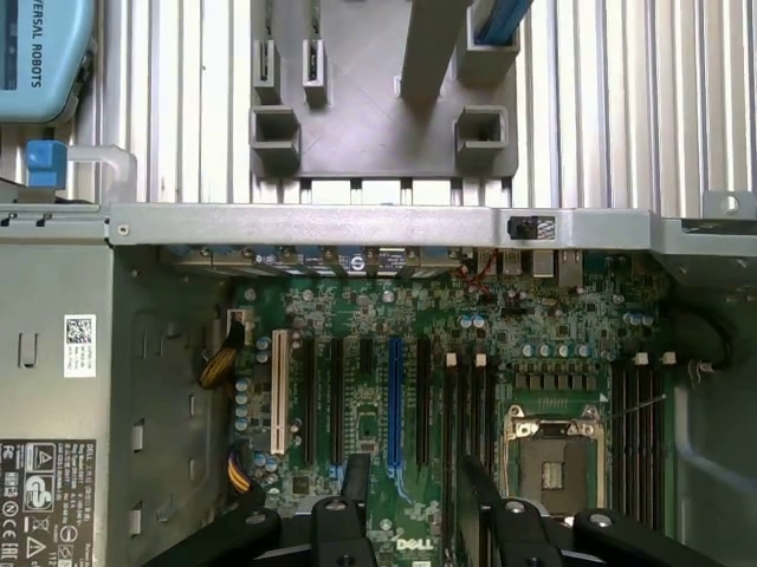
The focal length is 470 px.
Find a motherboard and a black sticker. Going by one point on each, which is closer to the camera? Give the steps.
Motherboard: at (490, 365), depth ≈ 33.4 cm
Black sticker: at (45, 473), depth ≈ 18.7 cm
Depths: 18.7 < 33.4
Closer to the camera: black sticker
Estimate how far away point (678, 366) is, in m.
0.338
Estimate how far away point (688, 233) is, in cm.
20.9
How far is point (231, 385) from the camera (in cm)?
33.3
